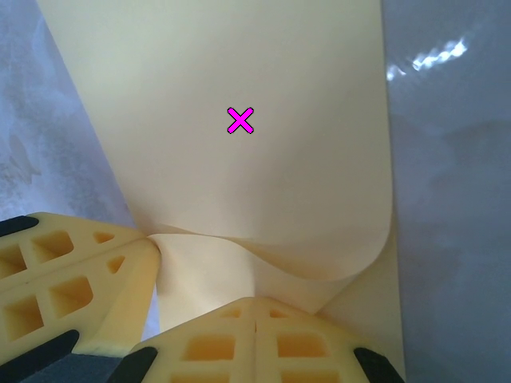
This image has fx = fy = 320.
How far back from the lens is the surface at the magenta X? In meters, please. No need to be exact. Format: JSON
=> {"estimate_m": 0.07}
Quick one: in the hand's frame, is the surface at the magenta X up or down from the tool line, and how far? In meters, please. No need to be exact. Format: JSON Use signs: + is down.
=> {"down_m": -0.06}
